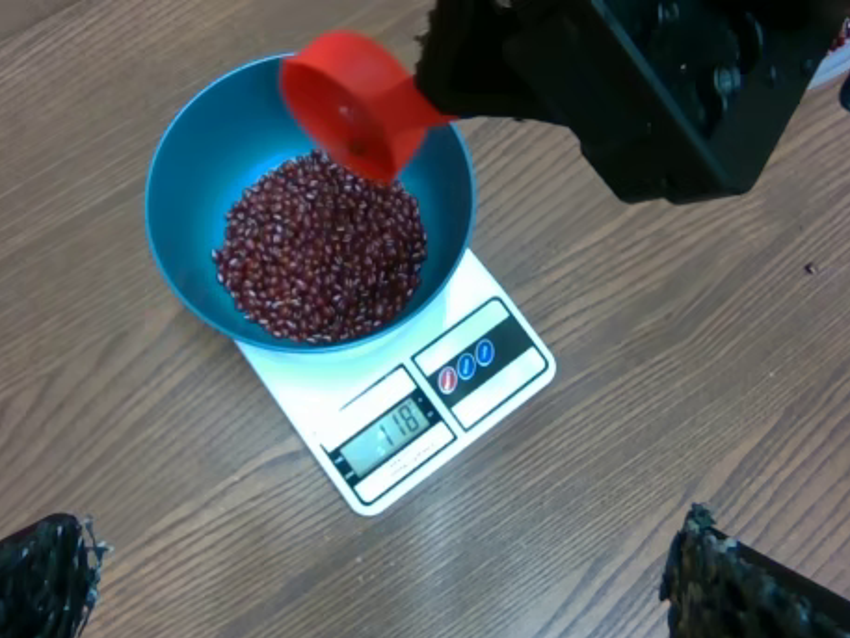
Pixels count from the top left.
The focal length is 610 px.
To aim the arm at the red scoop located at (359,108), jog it 1 cm left and 5 cm up.
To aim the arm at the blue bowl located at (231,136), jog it 9 cm left and 2 cm up.
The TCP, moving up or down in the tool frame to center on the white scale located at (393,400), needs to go 12 cm down.
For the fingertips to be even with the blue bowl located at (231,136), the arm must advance 29 cm.
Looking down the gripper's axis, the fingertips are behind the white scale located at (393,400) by 24 cm.
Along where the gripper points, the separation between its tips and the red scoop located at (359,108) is 17 cm.
